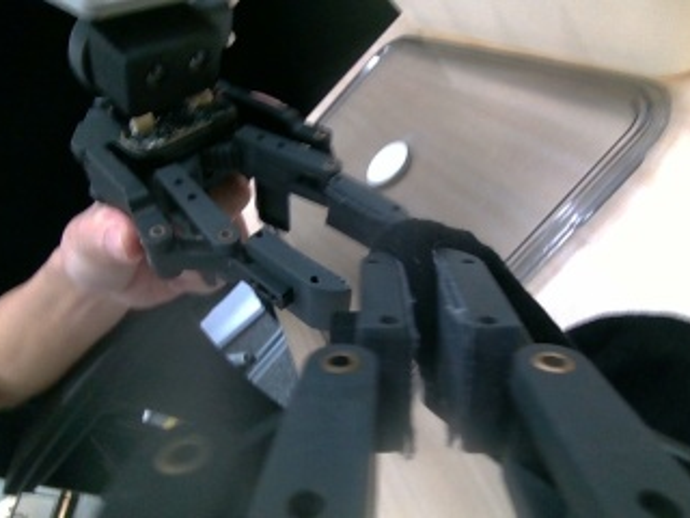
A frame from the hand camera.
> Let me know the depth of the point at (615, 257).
around 0.183m
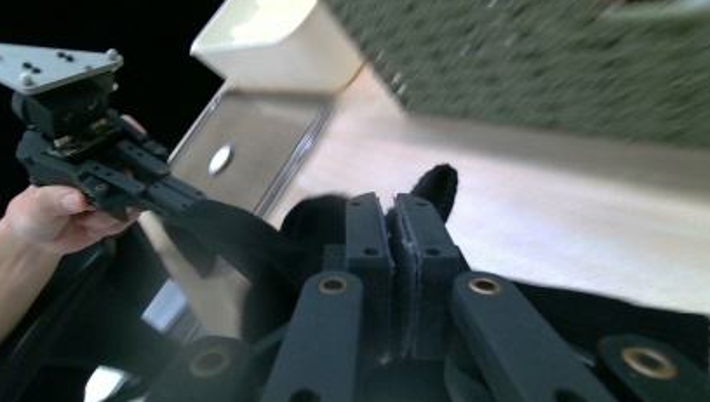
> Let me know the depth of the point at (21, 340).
around 0.402m
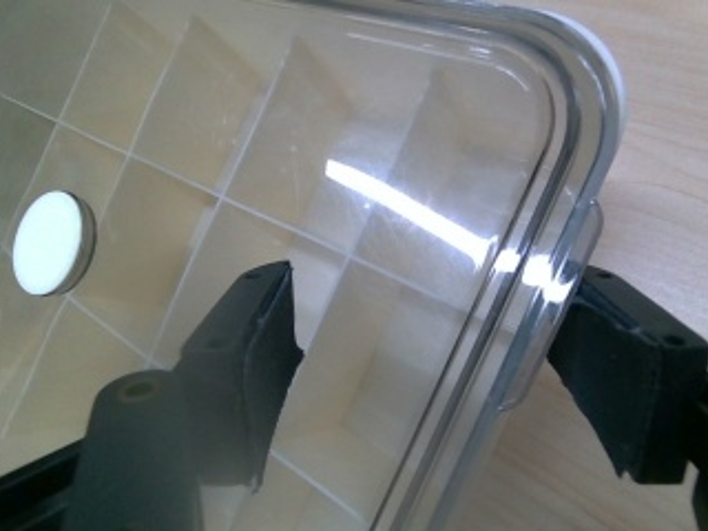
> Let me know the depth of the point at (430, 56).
around 0.138m
